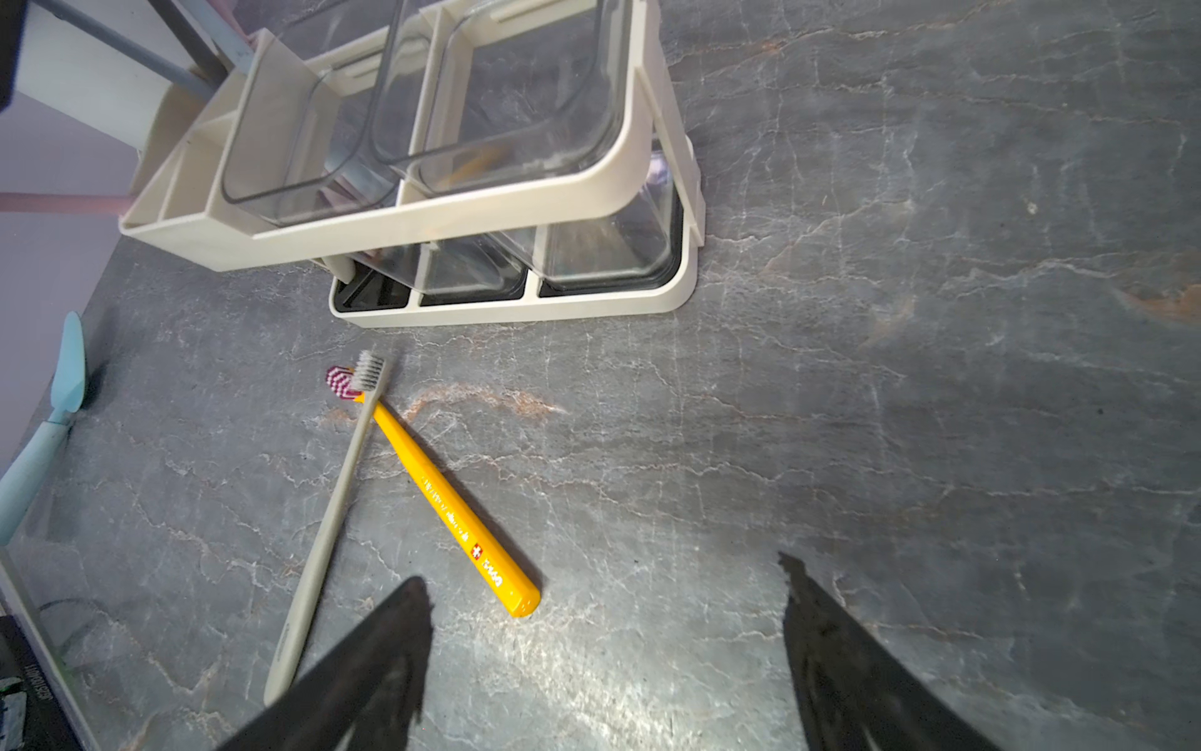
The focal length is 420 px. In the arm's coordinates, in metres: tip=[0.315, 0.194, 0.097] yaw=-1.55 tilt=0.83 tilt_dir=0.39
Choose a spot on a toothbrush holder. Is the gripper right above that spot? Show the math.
Toothbrush holder: pixel (454, 213)
Where the gripper would land: (683, 560)
Error right in the image: about -0.048 m
Error up in the image: about 0.102 m
Image right, in the arm's axes = (cos(yaw), sin(yaw)) = (cos(-1.55), sin(-1.55)) = (0.021, -1.000)
Image up, in the arm's axes = (-sin(yaw), cos(yaw)) = (1.000, 0.021)
Move = error right * image right + error up * image up = -0.048 * (0.021, -1.000) + 0.102 * (1.000, 0.021) = (0.101, 0.050) m
Target = tip + move = (0.315, 0.194) + (0.101, 0.050) = (0.416, 0.244) m
Length of the move = sqrt(0.101^2 + 0.050^2) = 0.113 m
Lined up (within 0.02 m)? 0.113 >= 0.02, so no
